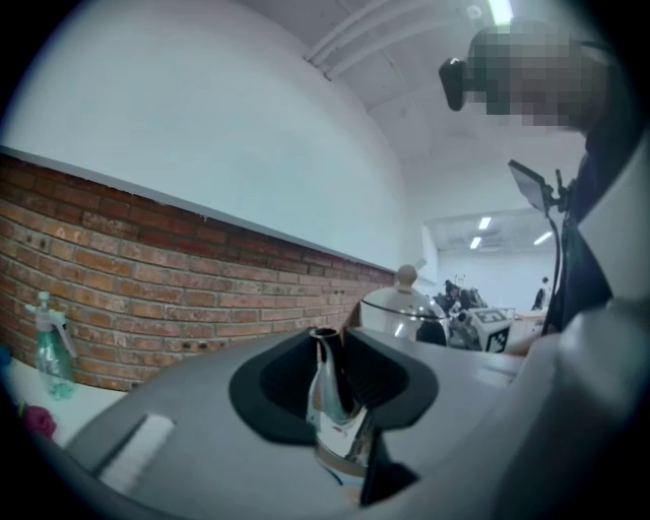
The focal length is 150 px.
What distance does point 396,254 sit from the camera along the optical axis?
1.455 metres

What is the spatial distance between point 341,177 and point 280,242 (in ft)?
1.635

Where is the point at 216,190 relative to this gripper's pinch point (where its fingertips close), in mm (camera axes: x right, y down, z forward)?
(-312, -247, 250)

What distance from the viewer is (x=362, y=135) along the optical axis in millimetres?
1049

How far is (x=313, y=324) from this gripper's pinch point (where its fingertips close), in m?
0.756

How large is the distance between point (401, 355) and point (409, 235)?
1997 mm

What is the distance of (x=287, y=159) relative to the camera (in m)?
0.538

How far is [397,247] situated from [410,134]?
1.530 m

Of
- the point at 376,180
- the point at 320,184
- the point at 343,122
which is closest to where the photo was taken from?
the point at 320,184

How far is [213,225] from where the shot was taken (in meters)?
0.461

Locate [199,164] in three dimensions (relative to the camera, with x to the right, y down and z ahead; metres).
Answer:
(-0.347, -0.264, 0.315)

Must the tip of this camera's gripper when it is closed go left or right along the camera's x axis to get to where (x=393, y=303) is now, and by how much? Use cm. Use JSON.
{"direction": "right", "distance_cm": 5.3}

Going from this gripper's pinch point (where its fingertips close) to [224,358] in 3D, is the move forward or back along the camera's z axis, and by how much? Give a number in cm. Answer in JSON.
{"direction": "back", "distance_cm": 4.7}

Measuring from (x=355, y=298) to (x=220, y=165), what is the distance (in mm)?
1091

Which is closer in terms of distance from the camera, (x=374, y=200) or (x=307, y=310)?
(x=307, y=310)

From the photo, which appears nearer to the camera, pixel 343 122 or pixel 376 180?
pixel 343 122

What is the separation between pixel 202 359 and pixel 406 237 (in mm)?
2050

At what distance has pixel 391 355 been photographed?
0.069 metres

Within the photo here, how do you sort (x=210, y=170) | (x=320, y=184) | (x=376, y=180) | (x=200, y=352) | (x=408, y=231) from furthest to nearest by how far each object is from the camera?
(x=408, y=231) > (x=376, y=180) > (x=320, y=184) > (x=200, y=352) > (x=210, y=170)

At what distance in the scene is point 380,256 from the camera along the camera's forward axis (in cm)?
113.9

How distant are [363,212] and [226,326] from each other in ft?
3.100

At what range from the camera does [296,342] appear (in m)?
0.091

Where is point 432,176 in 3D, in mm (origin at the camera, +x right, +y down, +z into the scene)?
(1486, -1152, 1728)

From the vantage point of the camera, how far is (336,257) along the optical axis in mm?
956

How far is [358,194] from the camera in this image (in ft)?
3.027

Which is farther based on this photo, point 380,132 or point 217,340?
point 380,132

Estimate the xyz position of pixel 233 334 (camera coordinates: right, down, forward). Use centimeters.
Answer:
(-34.5, 28.5, 49.6)
